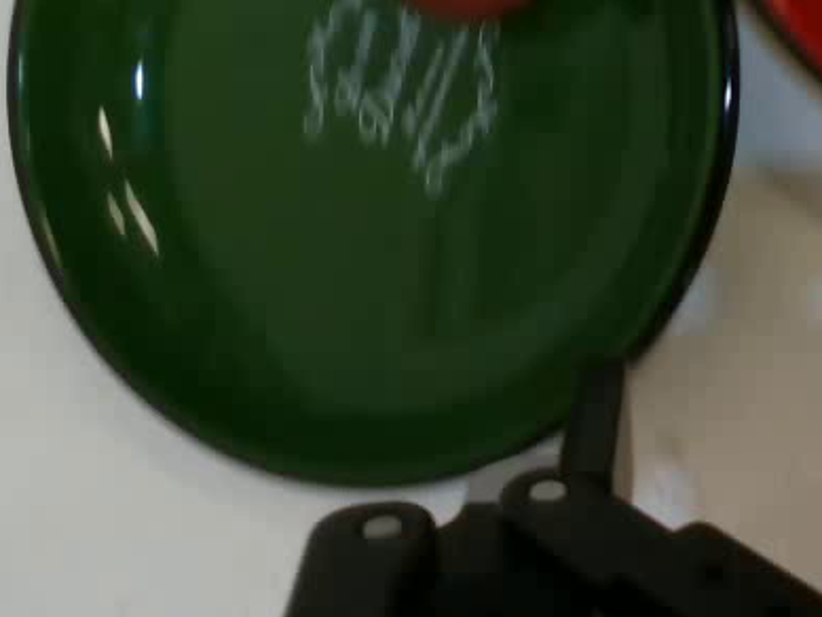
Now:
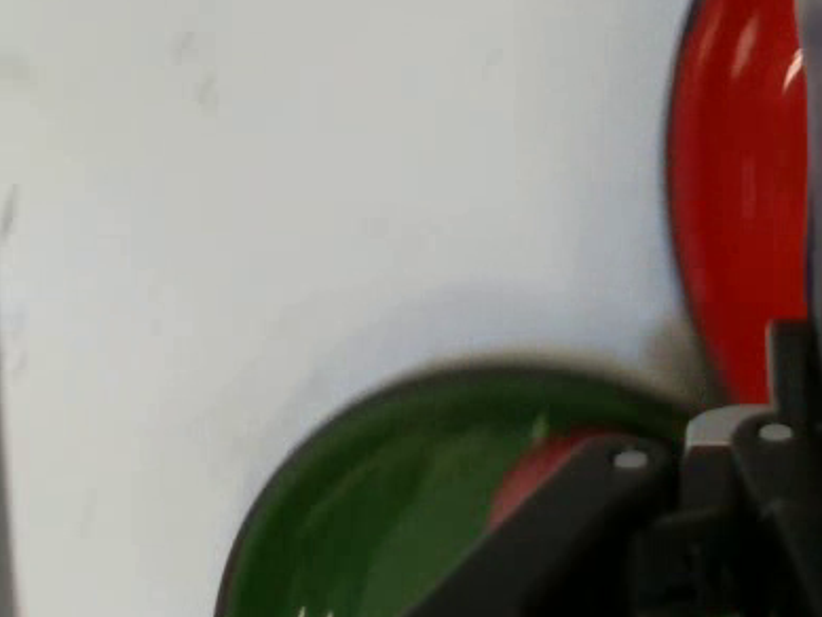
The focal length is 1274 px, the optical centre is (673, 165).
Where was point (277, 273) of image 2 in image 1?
out of view
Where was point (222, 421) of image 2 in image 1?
out of view
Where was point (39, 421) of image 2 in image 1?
out of view
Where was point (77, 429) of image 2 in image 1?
out of view
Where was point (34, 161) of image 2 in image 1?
out of view
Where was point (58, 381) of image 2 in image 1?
out of view
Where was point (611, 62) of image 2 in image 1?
out of view
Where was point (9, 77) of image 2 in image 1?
out of view
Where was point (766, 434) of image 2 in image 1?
on the gripper
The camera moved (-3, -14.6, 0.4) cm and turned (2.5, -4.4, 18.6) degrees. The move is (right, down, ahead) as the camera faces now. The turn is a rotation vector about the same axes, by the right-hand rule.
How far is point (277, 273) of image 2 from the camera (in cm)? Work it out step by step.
In image 1: out of view, so can't triangulate
Depth ≈ 41.4 cm
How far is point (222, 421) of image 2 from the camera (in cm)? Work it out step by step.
In image 1: out of view, so can't triangulate
Depth ≈ 42.9 cm
